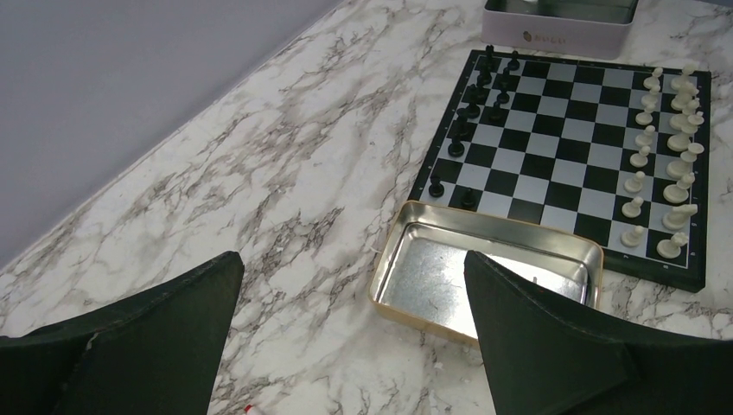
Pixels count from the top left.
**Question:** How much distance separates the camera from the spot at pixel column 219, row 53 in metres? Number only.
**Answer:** 0.607

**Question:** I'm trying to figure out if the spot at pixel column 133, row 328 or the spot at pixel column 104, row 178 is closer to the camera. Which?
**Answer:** spot at pixel column 133, row 328

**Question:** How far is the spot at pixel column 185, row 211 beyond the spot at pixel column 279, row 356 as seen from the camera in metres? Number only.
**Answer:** 0.128

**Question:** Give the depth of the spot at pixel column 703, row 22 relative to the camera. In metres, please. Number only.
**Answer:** 0.500

